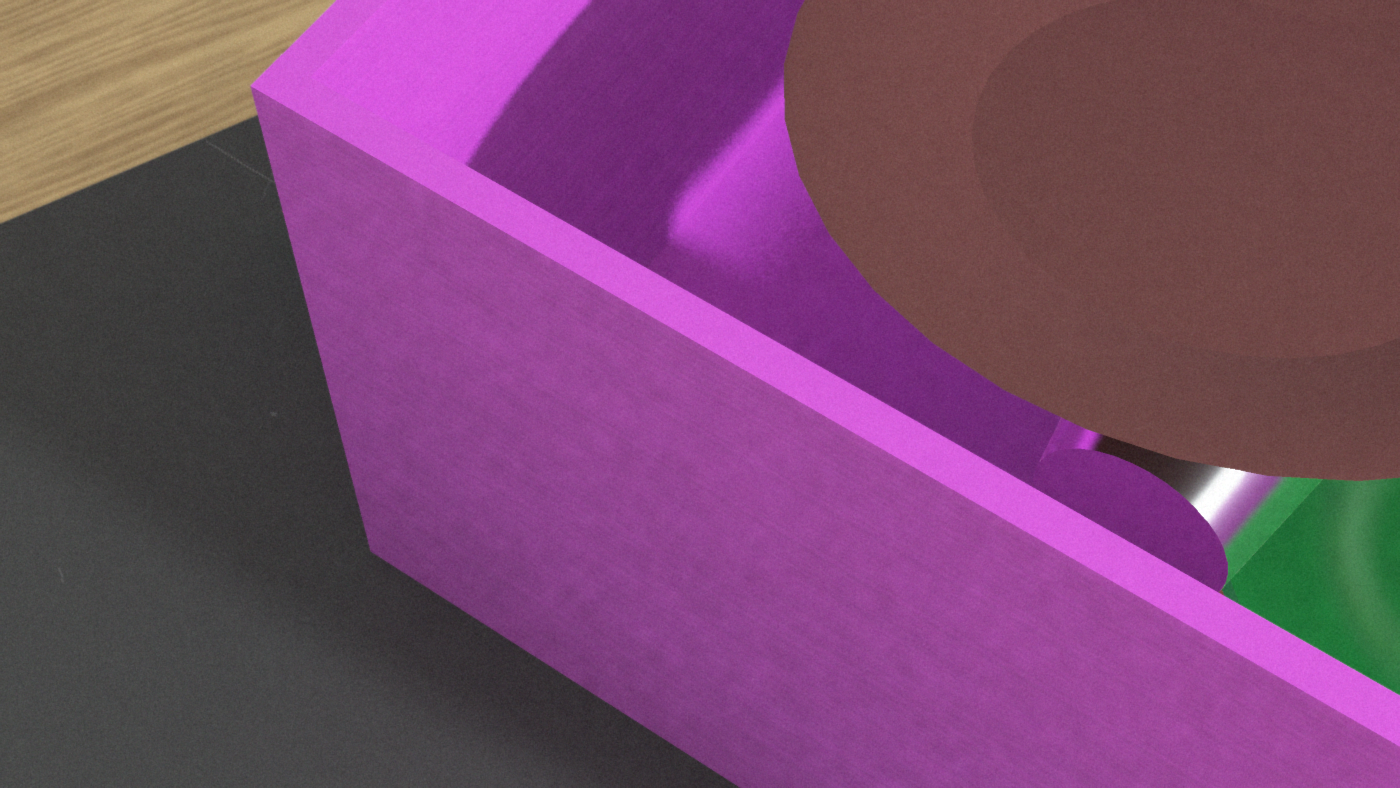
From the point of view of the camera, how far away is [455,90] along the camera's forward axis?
607 millimetres

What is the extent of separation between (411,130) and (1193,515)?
0.212 m

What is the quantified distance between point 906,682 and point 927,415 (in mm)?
194

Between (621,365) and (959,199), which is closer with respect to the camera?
(621,365)

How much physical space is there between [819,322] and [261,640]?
20.1cm

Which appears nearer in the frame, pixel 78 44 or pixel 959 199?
pixel 959 199

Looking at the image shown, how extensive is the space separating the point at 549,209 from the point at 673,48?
6.3cm

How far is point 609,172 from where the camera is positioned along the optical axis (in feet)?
2.349

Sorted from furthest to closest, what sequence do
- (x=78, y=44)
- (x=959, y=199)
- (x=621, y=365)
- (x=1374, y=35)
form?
(x=78, y=44) → (x=1374, y=35) → (x=959, y=199) → (x=621, y=365)

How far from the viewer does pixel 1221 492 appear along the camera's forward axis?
568mm

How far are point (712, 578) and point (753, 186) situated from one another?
236 millimetres

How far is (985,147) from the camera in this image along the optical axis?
23.41 inches

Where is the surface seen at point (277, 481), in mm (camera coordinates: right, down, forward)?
(-130, 27, 743)

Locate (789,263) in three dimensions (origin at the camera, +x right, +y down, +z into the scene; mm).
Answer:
(29, -42, 781)

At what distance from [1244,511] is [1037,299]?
7.3cm

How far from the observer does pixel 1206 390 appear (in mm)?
537

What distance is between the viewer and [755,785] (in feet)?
2.228

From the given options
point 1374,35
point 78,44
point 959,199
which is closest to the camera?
point 959,199

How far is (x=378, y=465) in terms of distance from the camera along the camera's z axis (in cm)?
67.1

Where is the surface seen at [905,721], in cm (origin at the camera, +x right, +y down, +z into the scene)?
(5.0, 7.9, 58.4)

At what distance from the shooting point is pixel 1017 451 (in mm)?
743

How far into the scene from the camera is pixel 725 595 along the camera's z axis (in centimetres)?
59.4
